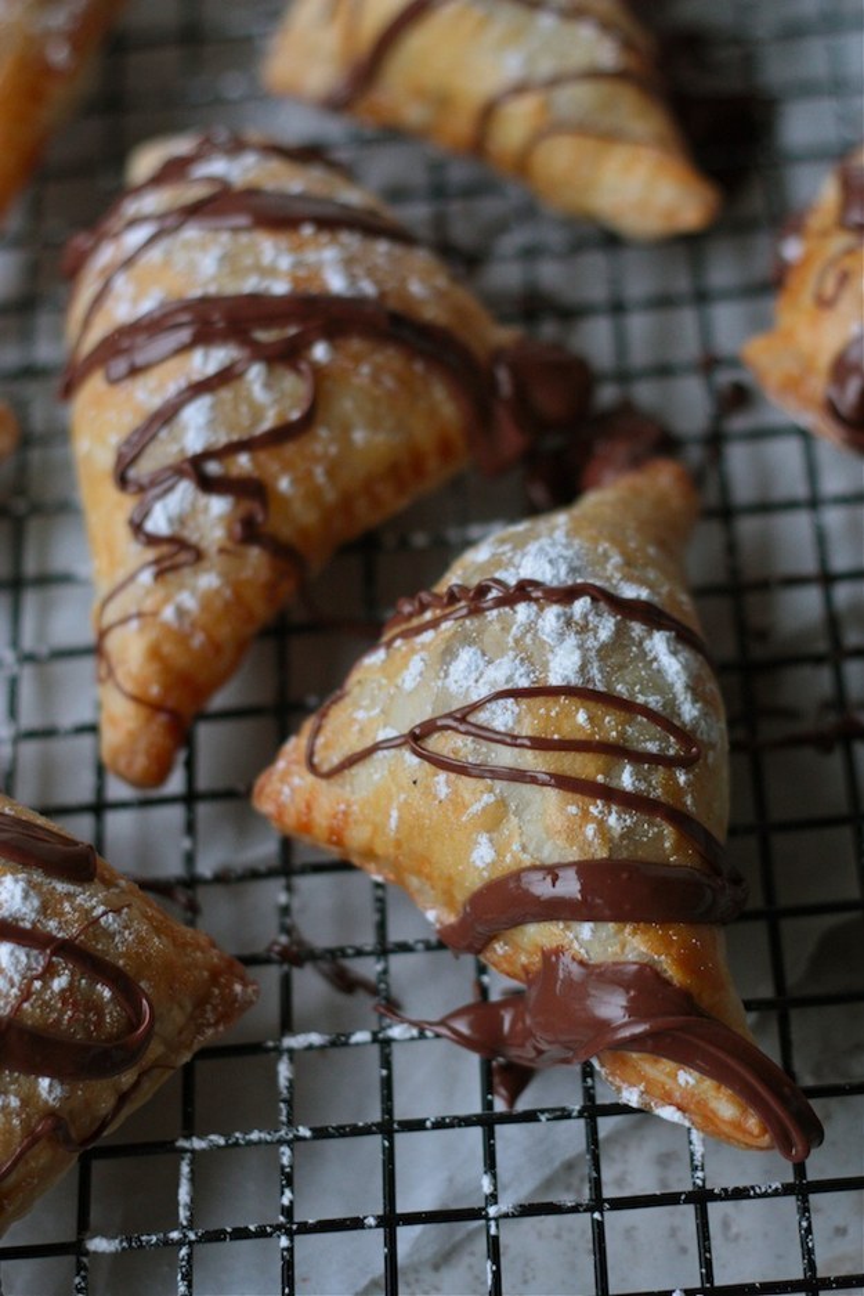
In reality, the golden brown pastry at [559, 804] is 0.08 metres wide.
In camera coordinates, the golden brown pastry at [559, 804] has a depth of 0.30 metres.
